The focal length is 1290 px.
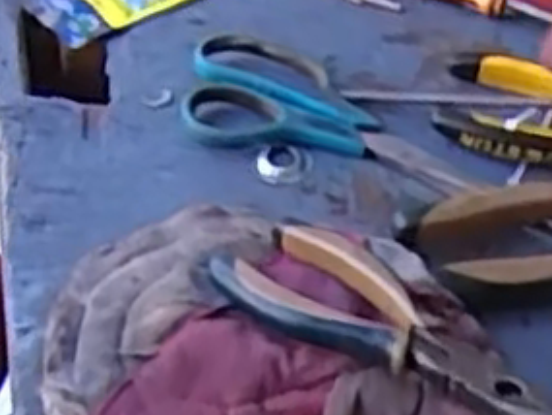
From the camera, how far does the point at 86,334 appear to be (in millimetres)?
529

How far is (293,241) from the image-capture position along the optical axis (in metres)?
0.563

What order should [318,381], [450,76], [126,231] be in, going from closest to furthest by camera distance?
[318,381] → [126,231] → [450,76]

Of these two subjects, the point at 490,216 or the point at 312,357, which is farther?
the point at 490,216

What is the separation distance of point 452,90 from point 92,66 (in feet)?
0.651

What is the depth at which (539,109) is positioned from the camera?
0.650 m

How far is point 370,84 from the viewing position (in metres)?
0.675

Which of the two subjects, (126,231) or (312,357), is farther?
(126,231)

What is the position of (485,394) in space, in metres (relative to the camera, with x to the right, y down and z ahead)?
(0.077, 0.069, 0.474)

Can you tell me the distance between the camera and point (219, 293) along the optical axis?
54.6 centimetres

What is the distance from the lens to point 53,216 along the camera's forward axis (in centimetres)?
59.4

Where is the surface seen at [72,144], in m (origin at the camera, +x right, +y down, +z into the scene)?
(-0.101, -0.031, 0.636)

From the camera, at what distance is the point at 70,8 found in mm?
719

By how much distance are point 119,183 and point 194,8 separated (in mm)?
142

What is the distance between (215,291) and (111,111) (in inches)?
5.81

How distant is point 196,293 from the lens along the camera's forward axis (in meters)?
0.547

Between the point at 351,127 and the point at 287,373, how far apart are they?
0.556ft

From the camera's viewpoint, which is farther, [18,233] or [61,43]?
[61,43]

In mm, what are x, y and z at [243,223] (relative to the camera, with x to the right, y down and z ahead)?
(-15, 8, 583)

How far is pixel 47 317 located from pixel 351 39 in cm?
25.8

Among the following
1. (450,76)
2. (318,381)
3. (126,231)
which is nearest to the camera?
(318,381)

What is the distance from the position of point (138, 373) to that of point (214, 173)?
136 mm

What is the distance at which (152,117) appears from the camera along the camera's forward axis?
0.649 metres
